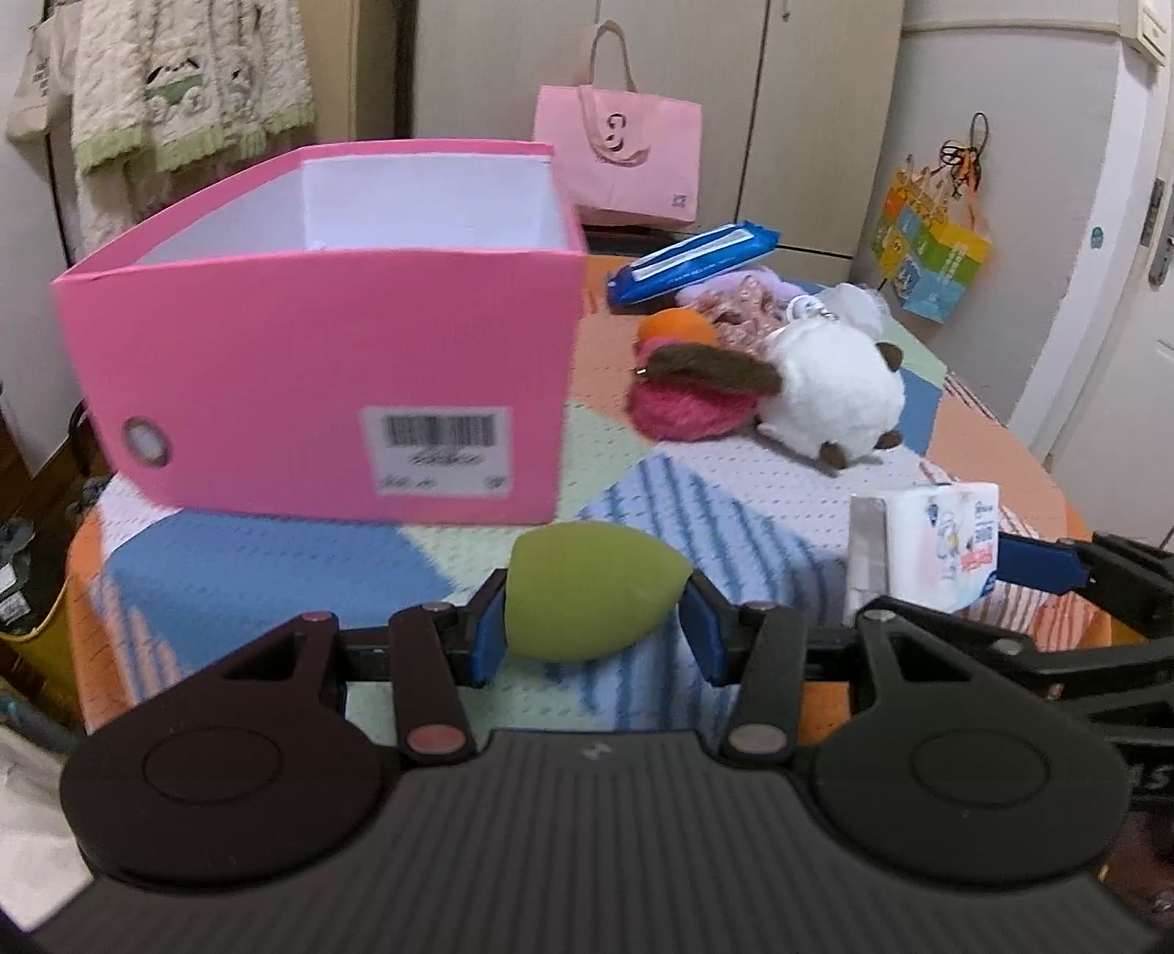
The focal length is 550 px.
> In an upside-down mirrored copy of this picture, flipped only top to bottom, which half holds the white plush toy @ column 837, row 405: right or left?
right
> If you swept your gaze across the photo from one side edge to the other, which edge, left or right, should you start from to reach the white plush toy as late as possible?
left
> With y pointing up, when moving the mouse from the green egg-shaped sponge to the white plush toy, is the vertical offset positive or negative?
positive
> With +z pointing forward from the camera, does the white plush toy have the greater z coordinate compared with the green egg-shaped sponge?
yes
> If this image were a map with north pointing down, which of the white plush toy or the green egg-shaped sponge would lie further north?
the green egg-shaped sponge
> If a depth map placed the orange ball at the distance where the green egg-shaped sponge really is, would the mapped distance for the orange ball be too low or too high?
too low
